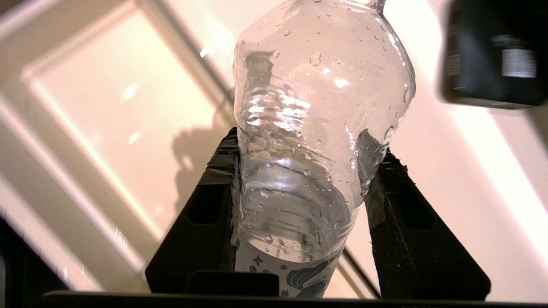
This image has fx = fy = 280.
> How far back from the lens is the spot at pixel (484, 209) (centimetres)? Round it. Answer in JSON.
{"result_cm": 31}
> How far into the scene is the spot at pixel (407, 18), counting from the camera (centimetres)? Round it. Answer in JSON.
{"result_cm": 28}
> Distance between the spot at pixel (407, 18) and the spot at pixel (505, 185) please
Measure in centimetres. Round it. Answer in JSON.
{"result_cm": 21}
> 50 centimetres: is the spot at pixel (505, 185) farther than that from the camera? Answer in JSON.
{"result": false}
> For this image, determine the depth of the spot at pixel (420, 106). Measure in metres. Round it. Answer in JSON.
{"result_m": 0.29}
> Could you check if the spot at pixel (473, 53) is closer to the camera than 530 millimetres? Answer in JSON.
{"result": true}
